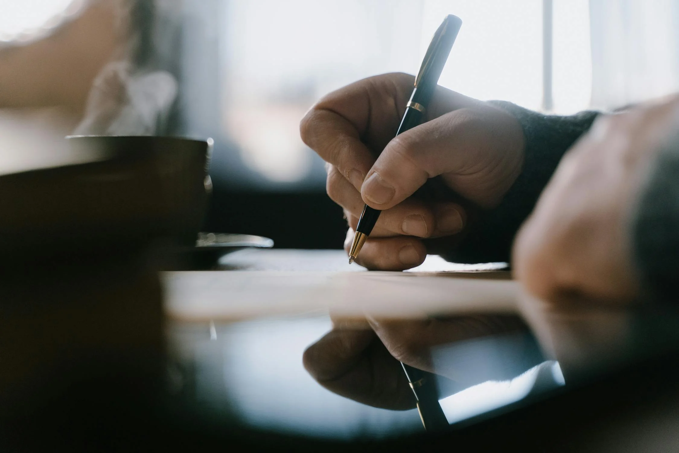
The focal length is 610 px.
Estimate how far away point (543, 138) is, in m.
0.339
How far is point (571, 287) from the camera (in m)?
0.206
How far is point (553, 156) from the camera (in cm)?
34.0
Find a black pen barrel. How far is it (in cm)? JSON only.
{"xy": [375, 213], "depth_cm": 32.1}
